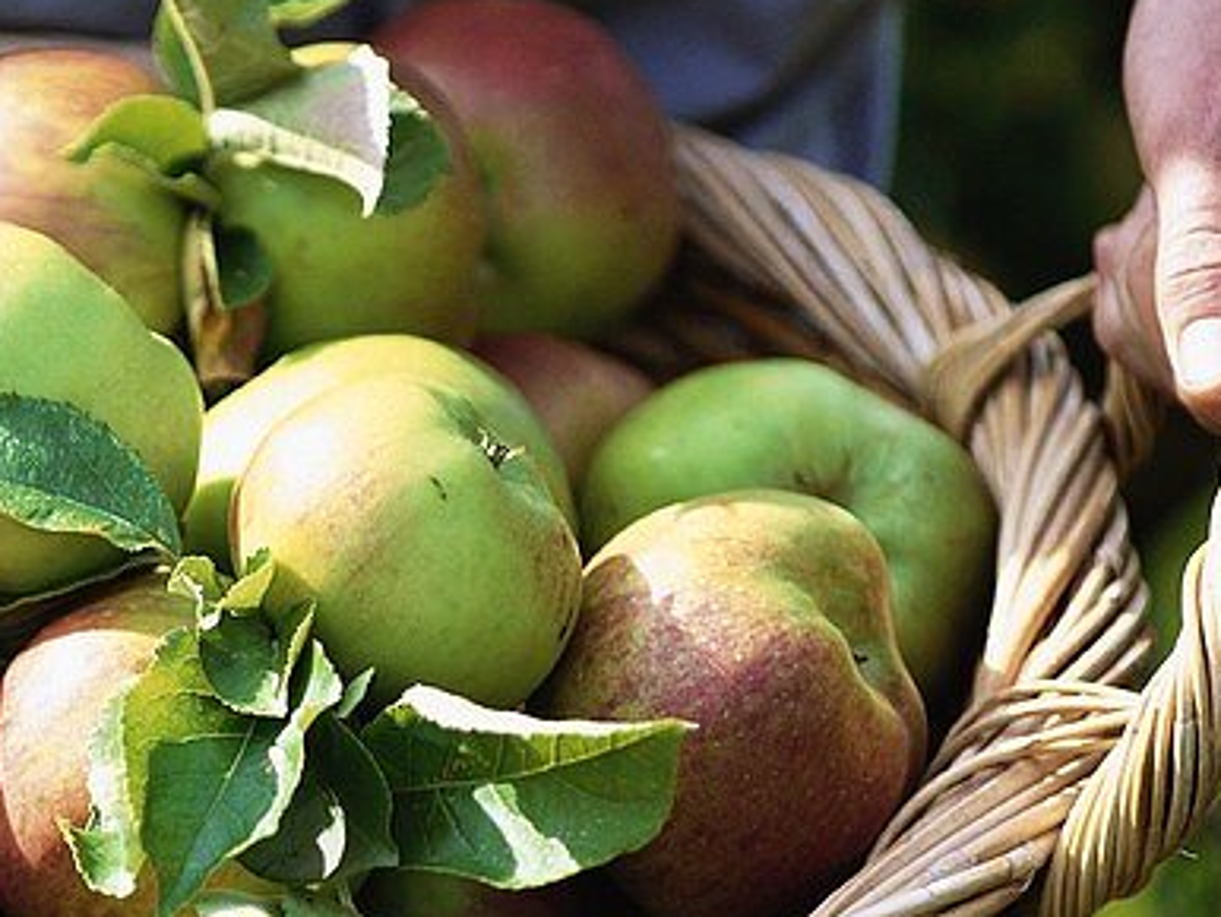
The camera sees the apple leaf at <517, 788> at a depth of 917 millimetres.
